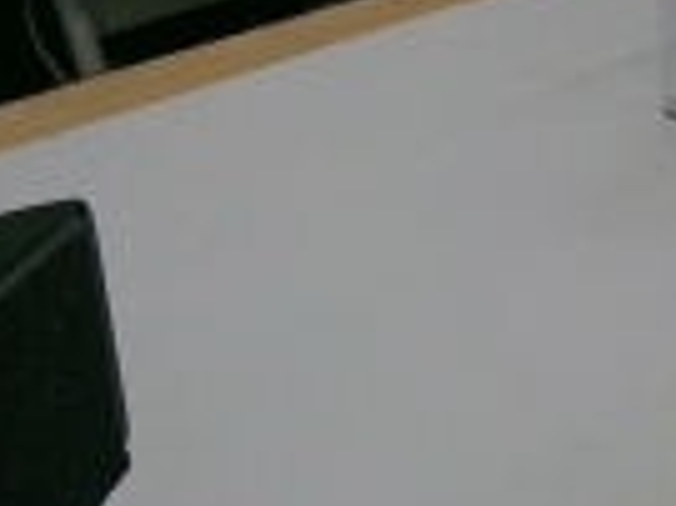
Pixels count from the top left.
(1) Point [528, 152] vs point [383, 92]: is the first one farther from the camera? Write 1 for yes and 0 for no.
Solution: 0
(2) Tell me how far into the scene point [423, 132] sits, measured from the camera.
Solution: 43.1 centimeters
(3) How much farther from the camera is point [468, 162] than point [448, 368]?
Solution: 9.8 centimeters
